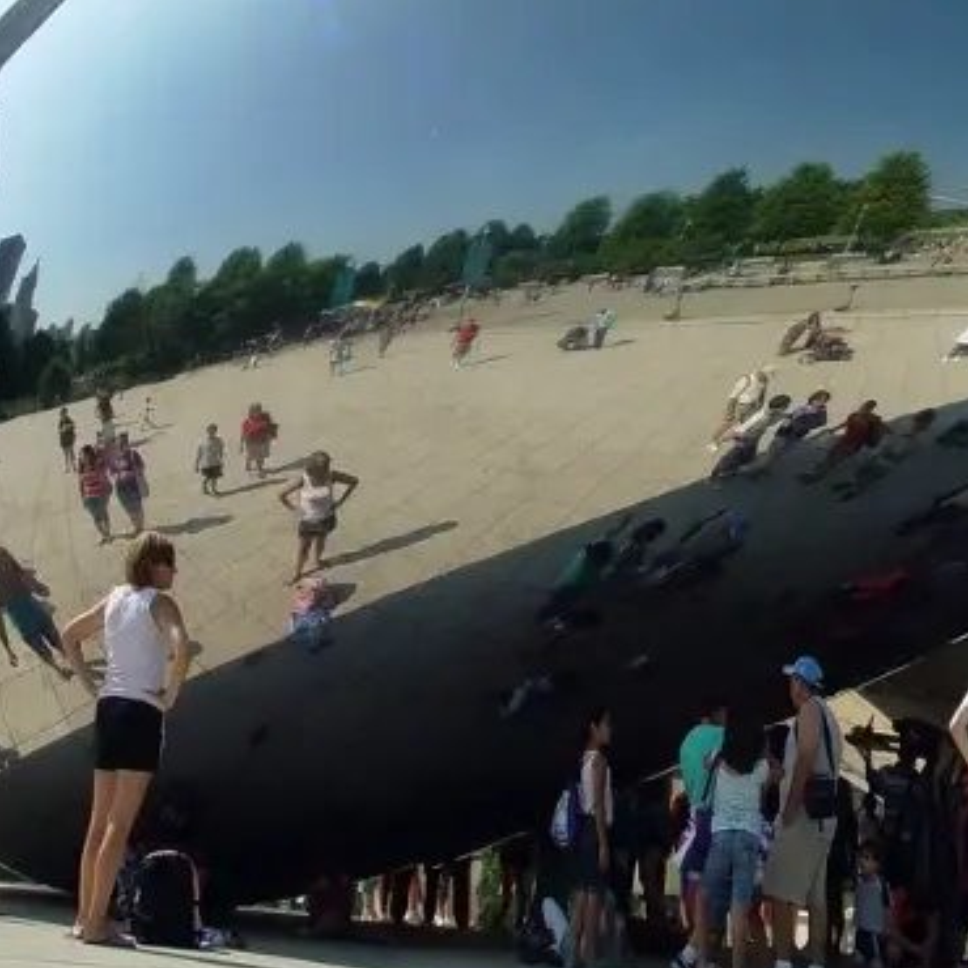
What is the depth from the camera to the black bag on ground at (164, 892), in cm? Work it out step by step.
Opposite edges: (164, 848), (164, 947)
Physical size across the view ≈ 33.4 cm
Size in the image = 947 - 848 = 99 px
Focal length ≈ 1980 px
Distance from the camera = focal length * physical size / size in the image = 1980 * 33.4 / 99 = 668.0 cm
